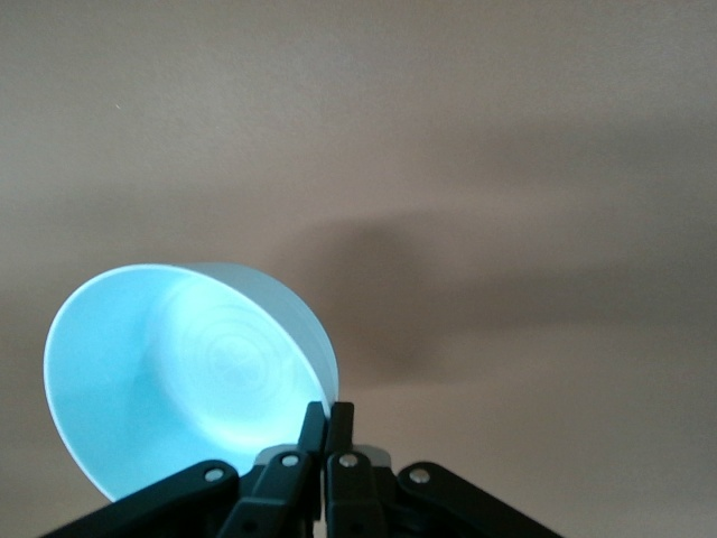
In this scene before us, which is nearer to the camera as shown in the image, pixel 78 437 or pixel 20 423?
pixel 78 437

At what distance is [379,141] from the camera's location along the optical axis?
0.261m

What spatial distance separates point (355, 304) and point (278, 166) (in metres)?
0.103

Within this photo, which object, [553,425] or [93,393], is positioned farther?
[553,425]

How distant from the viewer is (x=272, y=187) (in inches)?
10.97

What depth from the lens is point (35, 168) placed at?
29.8 centimetres

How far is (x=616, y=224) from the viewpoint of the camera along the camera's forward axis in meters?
0.257

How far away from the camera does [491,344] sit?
292 millimetres

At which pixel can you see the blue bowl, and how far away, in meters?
(178, 377), 0.202 meters

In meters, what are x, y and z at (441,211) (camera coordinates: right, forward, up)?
(0.050, 0.268, 0.037)

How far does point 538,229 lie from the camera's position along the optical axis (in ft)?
0.866

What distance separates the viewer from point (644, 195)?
250 millimetres

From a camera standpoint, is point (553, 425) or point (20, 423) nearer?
point (553, 425)

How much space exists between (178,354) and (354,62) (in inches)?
7.29

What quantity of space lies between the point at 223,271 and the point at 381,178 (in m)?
0.140

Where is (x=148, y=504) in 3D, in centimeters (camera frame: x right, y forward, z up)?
(-4.9, 9.9, -5.4)

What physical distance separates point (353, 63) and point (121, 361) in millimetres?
198

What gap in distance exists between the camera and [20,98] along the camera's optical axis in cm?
28.3
